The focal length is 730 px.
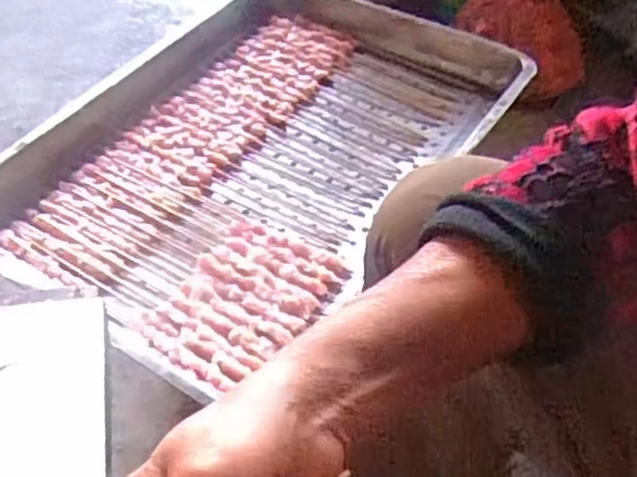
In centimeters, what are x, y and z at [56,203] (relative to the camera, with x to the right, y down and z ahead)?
(-25.0, -3.4, 67.5)

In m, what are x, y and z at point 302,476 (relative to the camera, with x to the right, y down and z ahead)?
(-0.007, 0.095, 0.288)

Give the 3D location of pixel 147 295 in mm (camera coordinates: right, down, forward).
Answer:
(-151, 50, 626)

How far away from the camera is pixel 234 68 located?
2.703 ft

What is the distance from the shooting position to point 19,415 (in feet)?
1.282

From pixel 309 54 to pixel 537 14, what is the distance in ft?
0.813

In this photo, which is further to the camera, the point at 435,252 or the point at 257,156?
the point at 257,156

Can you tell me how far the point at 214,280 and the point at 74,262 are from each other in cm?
12.8

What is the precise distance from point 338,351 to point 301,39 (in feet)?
2.039

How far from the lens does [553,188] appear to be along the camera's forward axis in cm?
36.3

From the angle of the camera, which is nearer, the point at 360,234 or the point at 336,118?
the point at 360,234

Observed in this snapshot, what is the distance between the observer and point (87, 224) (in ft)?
2.194

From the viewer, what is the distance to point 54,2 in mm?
1181

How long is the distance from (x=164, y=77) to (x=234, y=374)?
358 mm

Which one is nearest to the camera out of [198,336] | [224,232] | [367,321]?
[367,321]

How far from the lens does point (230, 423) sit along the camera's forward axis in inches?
10.62

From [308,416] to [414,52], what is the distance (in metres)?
0.682

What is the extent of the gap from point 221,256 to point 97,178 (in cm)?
15.5

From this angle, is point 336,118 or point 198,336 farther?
point 336,118

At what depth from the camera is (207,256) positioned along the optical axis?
66.4 cm

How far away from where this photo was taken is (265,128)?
30.87 inches

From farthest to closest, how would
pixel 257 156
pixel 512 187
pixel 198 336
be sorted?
pixel 257 156 > pixel 198 336 > pixel 512 187

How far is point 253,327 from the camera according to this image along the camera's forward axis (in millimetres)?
620
